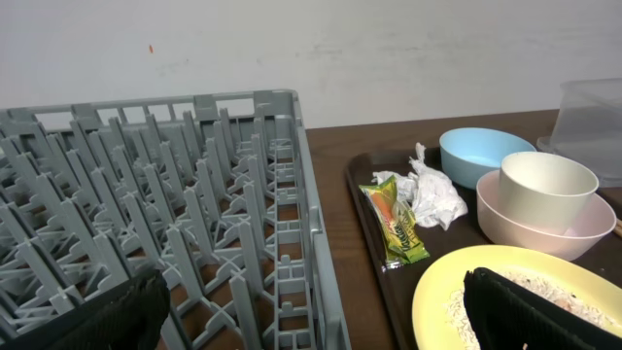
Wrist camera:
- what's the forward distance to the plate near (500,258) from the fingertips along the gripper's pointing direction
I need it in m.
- About 0.162 metres
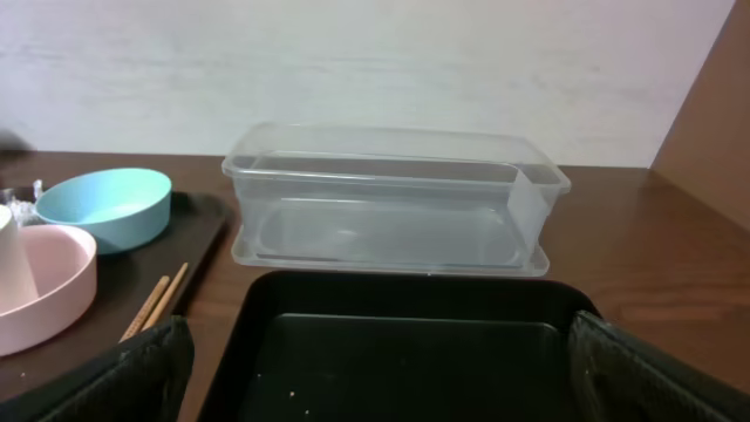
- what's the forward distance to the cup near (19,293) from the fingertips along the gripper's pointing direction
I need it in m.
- About 0.159 metres
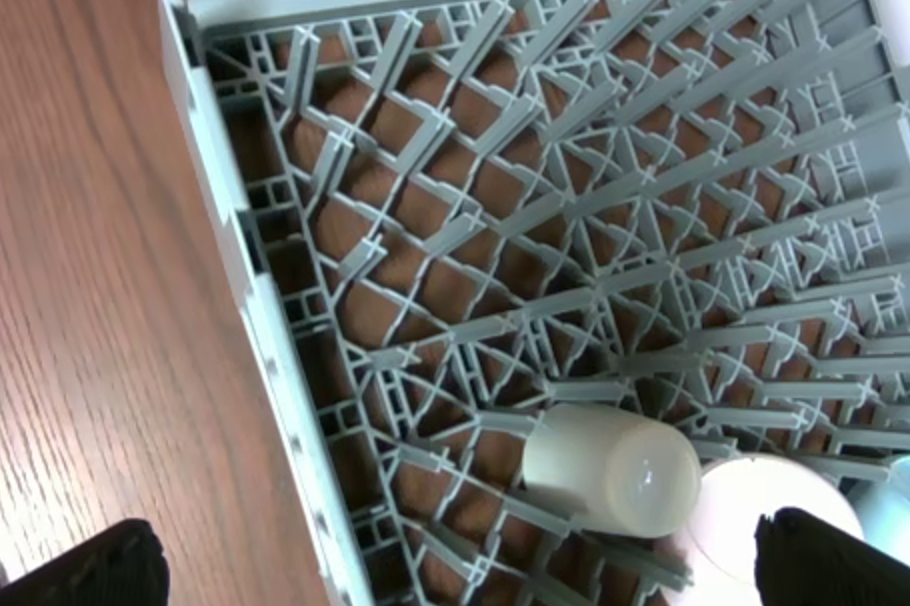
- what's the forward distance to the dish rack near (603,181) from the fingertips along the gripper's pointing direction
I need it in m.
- About 0.370 metres
